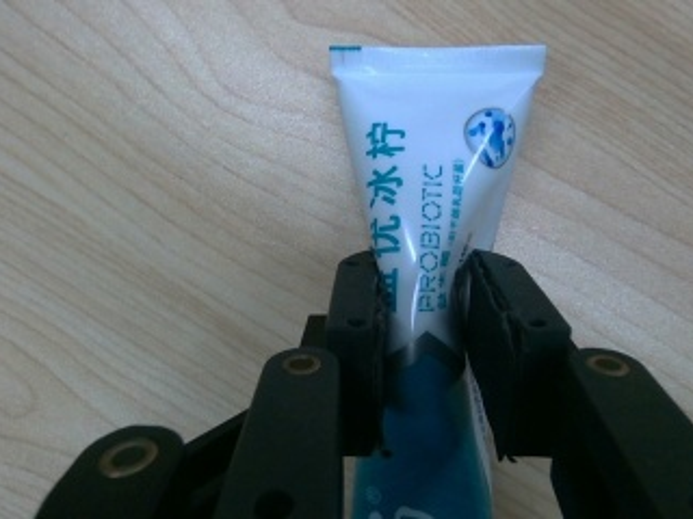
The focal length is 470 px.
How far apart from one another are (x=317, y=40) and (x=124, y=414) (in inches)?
4.14

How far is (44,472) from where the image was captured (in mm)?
123

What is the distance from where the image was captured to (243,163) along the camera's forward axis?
119 mm

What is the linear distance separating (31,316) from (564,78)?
0.478ft

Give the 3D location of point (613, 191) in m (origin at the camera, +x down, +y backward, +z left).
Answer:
(-0.017, -0.111, -0.066)

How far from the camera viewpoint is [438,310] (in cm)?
8.6

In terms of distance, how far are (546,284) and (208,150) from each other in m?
0.090

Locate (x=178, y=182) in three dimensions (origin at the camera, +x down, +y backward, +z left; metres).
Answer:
(-0.019, -0.121, 0.041)

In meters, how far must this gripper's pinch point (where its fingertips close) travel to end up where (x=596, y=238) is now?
0.045

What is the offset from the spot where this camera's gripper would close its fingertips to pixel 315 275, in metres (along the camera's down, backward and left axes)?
(-0.002, -0.006, 0.026)

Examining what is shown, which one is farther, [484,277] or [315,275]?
[315,275]

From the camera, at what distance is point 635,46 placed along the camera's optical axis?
0.111 m

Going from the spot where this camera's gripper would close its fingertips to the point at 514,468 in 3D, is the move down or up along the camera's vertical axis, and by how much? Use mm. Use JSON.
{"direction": "down", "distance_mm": 44}

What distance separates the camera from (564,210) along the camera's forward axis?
0.112 metres

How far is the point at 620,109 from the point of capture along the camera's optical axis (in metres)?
0.111

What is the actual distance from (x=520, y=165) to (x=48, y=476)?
0.463ft

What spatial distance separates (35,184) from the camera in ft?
0.407

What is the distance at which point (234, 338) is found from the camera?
119 mm

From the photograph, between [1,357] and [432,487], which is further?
[1,357]

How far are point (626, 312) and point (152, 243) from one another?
0.119 metres

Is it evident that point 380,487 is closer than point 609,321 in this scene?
Yes

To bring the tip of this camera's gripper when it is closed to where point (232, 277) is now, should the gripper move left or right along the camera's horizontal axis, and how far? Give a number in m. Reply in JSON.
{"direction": "left", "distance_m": 0.046}

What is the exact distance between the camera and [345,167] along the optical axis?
0.117 meters

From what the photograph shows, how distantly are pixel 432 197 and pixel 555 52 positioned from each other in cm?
6.2

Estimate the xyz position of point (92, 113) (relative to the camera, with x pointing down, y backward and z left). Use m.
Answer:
(-0.037, -0.123, 0.063)
